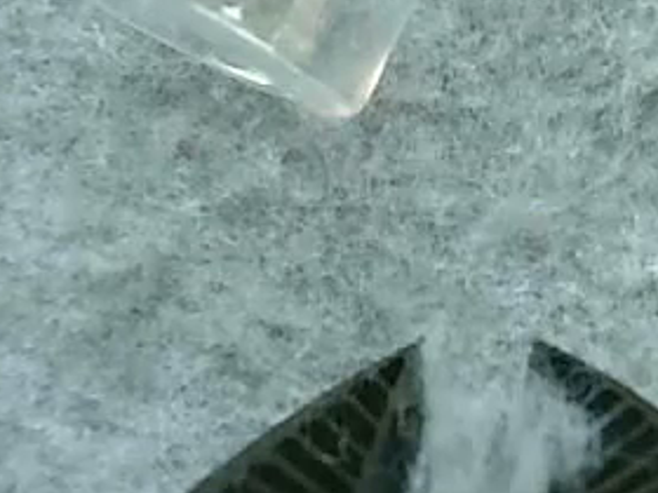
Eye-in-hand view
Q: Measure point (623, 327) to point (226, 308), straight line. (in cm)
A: roughly 5.1 centimetres
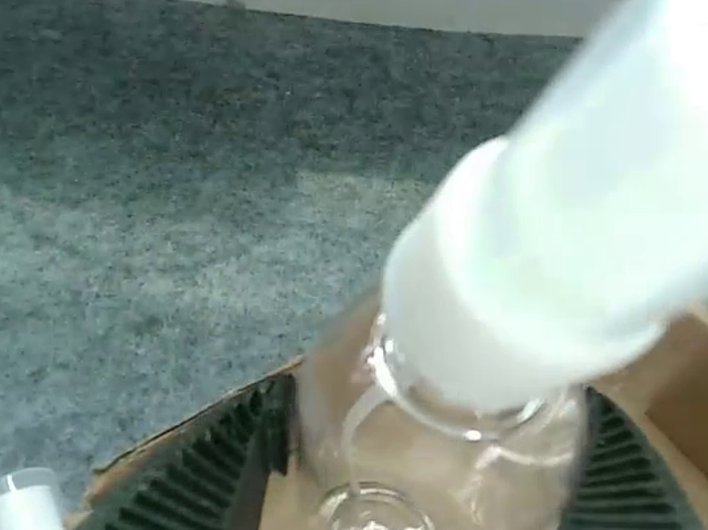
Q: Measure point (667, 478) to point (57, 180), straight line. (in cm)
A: roughly 20.1 centimetres
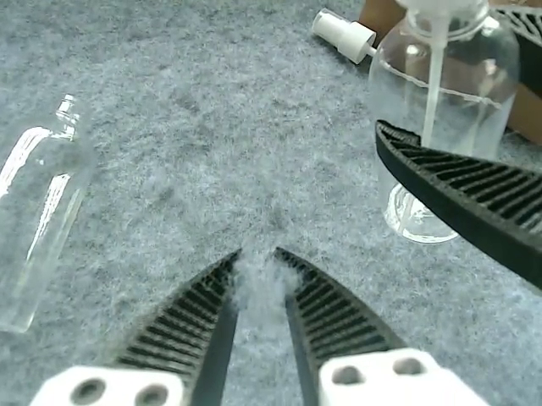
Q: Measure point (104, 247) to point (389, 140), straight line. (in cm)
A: roughly 14.4 centimetres
